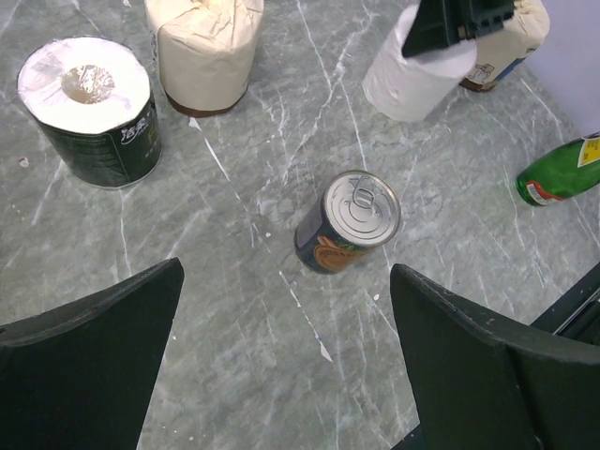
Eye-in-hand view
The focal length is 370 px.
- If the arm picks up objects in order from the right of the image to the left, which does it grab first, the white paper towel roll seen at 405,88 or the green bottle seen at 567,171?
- the green bottle
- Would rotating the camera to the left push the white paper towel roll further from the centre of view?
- yes
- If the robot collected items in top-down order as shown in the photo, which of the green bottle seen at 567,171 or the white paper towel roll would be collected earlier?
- the white paper towel roll
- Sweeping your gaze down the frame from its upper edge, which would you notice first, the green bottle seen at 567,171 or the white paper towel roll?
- the white paper towel roll
